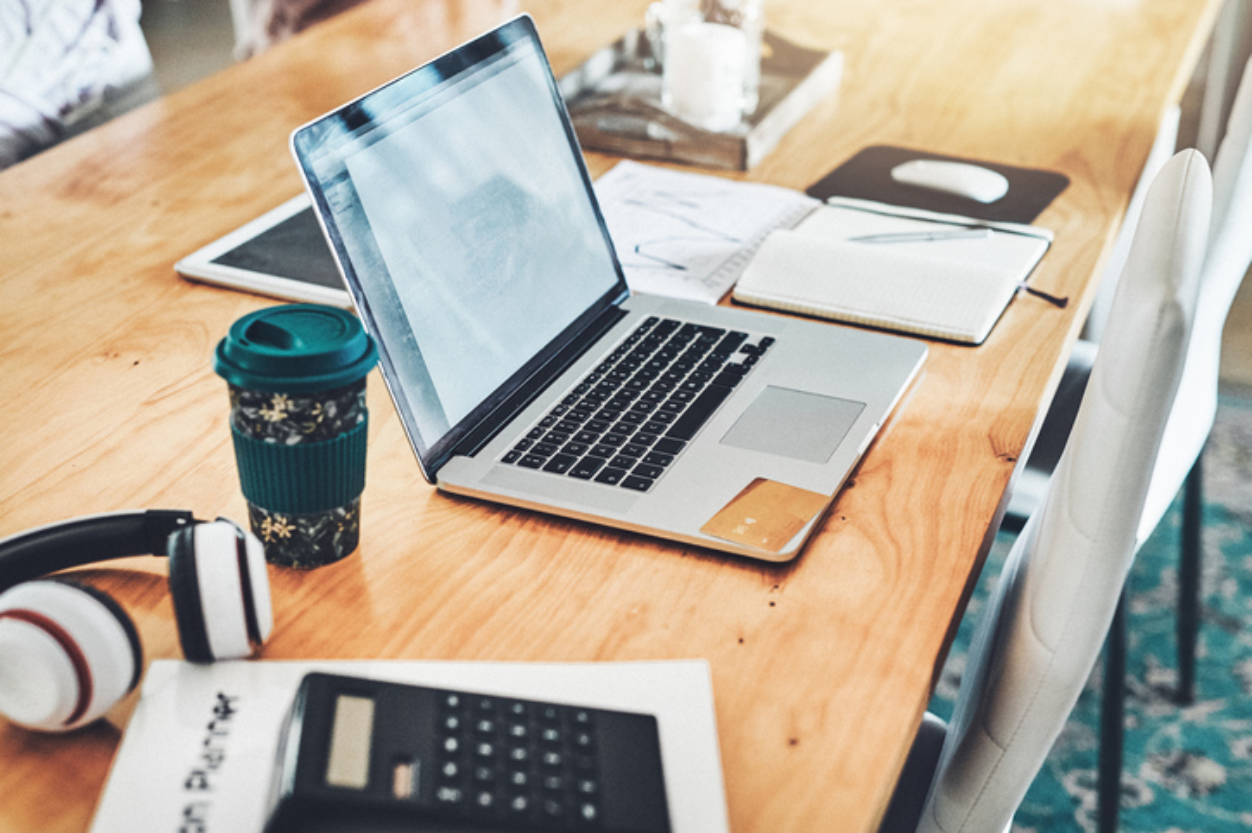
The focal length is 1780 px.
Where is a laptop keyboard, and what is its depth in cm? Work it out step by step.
Location: (641, 403)
Edge pixels: (520, 465), (769, 337)
Span in pixels = √((769 − 520)² + (465 − 337)²) = 280 px
Real span ≈ 18.5 cm
Distance = focal length × real span ÷ span in pixels = 1780 × 18.5 ÷ 280 = 117.6 cm
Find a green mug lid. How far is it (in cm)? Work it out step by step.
Location: (296, 349)
Edge pixels: (214, 355), (375, 346)
Span in pixels = √((375 − 214)² + (355 − 346)²) = 161 px
Real span ≈ 8.8 cm
Distance = focal length × real span ÷ span in pixels = 1780 × 8.8 ÷ 161 = 97.3 cm
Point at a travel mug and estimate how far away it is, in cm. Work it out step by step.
Location: (299, 426)
Edge pixels: (292, 305), (309, 564)
Span in pixels = √((309 − 292)² + (564 − 305)²) = 260 px
Real span ≈ 14.4 cm
Distance = focal length × real span ÷ span in pixels = 1780 × 14.4 ÷ 260 = 98.6 cm
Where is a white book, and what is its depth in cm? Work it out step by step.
Location: (893, 270)
Edge pixels: (748, 267), (1031, 270)
Span in pixels = √((1031 − 748)² + (270 − 267)²) = 283 px
Real span ≈ 21.8 cm
Distance = focal length × real span ÷ span in pixels = 1780 × 21.8 ÷ 283 = 137.1 cm
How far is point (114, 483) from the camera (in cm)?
111.9
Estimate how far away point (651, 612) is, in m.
1.017
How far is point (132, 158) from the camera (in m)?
1.624
